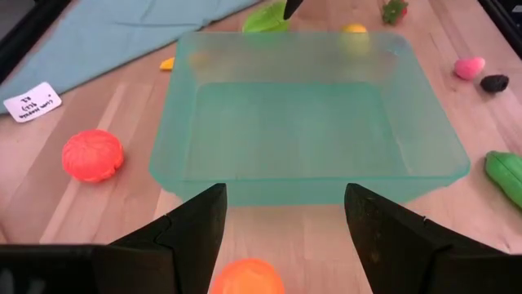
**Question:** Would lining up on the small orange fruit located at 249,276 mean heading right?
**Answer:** No.

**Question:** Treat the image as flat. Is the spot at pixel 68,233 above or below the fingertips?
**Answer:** In the image, the spot at pixel 68,233 is below the fingertips.

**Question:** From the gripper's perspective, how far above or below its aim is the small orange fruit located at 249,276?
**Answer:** In end-effector coordinates, the vertical delta from the gripper's pointing axis to the small orange fruit located at 249,276 is 0.090 m down.

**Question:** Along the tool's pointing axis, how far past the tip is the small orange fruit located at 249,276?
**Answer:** The axial distance from the jaws to the small orange fruit located at 249,276 is 0.046 m.

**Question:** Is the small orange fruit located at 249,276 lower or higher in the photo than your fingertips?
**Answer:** In the photo, the small orange fruit located at 249,276 appears lower than the fingertips.

